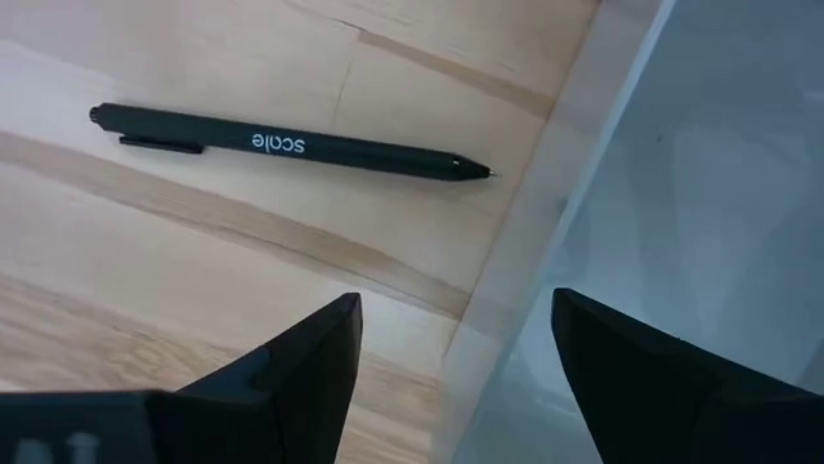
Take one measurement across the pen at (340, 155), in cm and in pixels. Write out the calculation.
Physical size ≈ 14.6 cm
Opposite edges: (91, 120), (487, 176)
Apparent size = √((487 − 91)² + (176 − 120)²) = 400 px
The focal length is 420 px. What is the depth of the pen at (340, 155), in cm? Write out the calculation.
Distance from the camera = focal length × physical size / apparent size = 420 × 14.6 / 400 = 15.3 cm
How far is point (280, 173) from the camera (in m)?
0.16
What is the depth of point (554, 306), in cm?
10.6
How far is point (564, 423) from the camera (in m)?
0.17
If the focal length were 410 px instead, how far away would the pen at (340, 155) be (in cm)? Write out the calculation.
Distance from the camera = focal length × physical size / apparent size = 410 × 14.6 / 400 = 15.0 cm
